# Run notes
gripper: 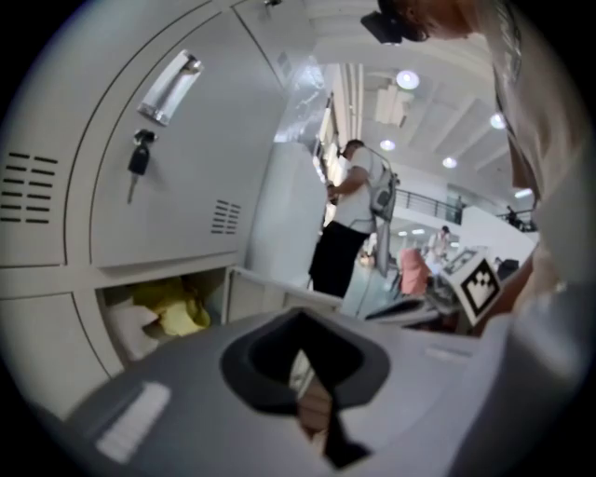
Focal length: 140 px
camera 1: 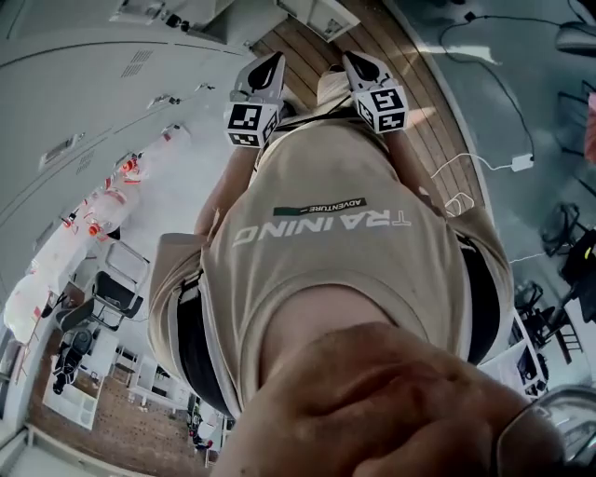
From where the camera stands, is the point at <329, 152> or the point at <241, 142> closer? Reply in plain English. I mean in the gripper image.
the point at <241, 142>
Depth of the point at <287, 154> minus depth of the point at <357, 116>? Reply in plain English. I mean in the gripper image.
-325.9cm.
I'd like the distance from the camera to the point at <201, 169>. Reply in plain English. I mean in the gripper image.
Close to 17.1cm.
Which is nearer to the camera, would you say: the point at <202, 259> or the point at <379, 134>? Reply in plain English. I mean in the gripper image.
The point at <202, 259> is closer.
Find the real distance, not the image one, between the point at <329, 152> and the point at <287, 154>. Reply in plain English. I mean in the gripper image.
Straight line: 479.0cm.
